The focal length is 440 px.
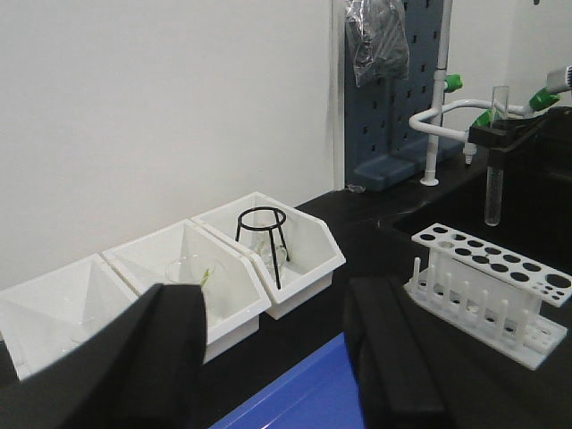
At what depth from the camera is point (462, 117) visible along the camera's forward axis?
147.8cm

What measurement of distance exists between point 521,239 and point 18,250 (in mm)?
1038

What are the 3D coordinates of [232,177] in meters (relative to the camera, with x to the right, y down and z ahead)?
(-0.093, -0.044, 0.908)

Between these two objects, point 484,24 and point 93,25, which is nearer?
point 93,25

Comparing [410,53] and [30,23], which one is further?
[410,53]

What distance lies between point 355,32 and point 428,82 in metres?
0.379

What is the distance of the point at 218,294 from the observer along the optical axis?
707 millimetres

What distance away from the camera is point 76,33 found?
63.9 cm

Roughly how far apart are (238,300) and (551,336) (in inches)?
17.83

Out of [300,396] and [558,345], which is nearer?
[300,396]

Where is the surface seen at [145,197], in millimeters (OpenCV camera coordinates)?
(-237, -3, 790)

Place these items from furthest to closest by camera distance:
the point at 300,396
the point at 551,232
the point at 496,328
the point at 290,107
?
1. the point at 551,232
2. the point at 290,107
3. the point at 496,328
4. the point at 300,396

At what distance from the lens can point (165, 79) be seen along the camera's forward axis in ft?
2.458

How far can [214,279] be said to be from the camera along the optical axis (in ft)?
2.321

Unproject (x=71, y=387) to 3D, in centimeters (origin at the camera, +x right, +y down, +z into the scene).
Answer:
(-3.3, 3.0, 7.1)

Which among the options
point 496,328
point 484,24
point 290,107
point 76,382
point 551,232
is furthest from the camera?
point 484,24

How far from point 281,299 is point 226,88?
1.353ft

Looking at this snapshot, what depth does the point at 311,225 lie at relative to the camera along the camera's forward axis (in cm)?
76.3

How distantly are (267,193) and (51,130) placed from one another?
0.462m

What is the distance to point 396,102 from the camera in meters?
1.149

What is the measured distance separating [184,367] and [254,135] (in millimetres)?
837

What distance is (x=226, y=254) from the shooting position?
680mm

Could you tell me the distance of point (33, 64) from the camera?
617 millimetres
